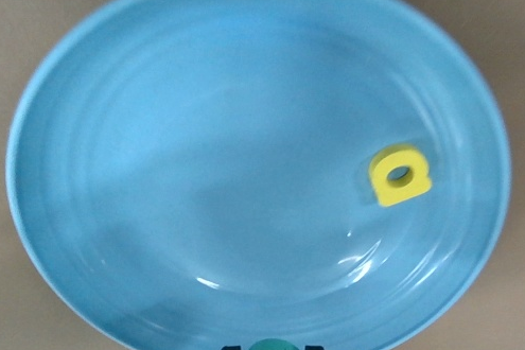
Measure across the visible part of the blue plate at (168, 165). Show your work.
True size ≈ 18.2 cm
Edges: (6, 174), (509, 162)
Size in pixels = √((509 - 6)² + (174 - 162)²) = 503 px
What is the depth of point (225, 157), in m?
0.166
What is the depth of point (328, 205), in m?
0.182
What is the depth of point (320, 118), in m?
0.161
